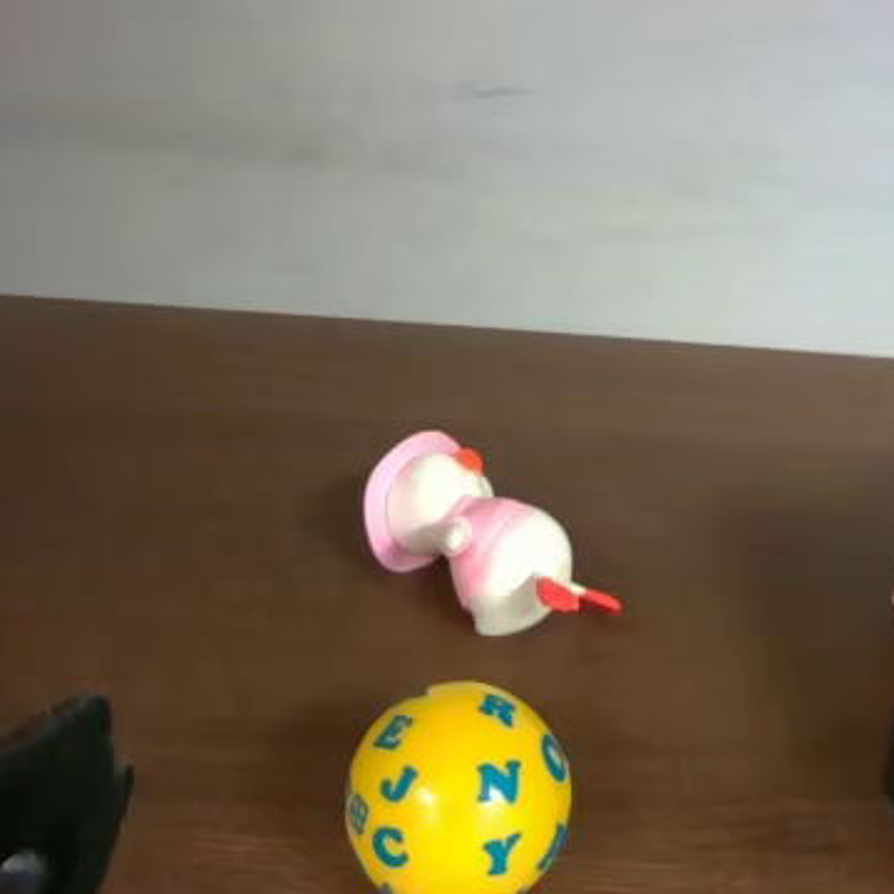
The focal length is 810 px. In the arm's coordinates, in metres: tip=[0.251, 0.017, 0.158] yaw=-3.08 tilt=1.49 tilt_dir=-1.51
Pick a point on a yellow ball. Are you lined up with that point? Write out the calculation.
Yellow ball: pixel (458, 783)
Going straight down, the gripper lands: below the picture
Offset right in the picture ≈ -0.006 m
Offset up in the picture ≈ 0.079 m
Picture right, in the arm's axes = (cos(yaw), sin(yaw)) = (cos(-3.08), sin(-3.08)) = (-0.998, -0.062)
Picture up, in the arm's axes = (-sin(yaw), cos(yaw)) = (0.062, -0.998)
Move = offset right × picture right + offset up × picture up = -0.006 × (-0.998, -0.062) + 0.079 × (0.062, -0.998) = (0.011, -0.078) m
New position = tip + move = (0.251, 0.017) + (0.011, -0.078) = (0.262, -0.061) m
Distance to move = √(0.011² + (-0.078)²) = 0.079 m
Lined up (within 0.02 m)? 0.079 ≥ 0.02, so no
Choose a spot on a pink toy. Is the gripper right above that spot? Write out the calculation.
Pink toy: pixel (438, 512)
Going straight down, the gripper lands: below the picture
Offset right in the picture ≈ -0.023 m
Offset up in the picture ≈ 0.221 m
Picture right, in the arm's axes = (cos(yaw), sin(yaw)) = (cos(-3.08), sin(-3.08)) = (-0.998, -0.062)
Picture up, in the arm's axes = (-sin(yaw), cos(yaw)) = (0.062, -0.998)
Move = offset right × picture right + offset up × picture up = -0.023 × (-0.998, -0.062) + 0.221 × (0.062, -0.998) = (0.037, -0.219) m
New position = tip + move = (0.251, 0.017) + (0.037, -0.219) = (0.288, -0.202) m
Distance to move = √(0.037² + (-0.219)²) = 0.222 m
Lined up (within 0.02 m)? 0.222 ≥ 0.02, so no
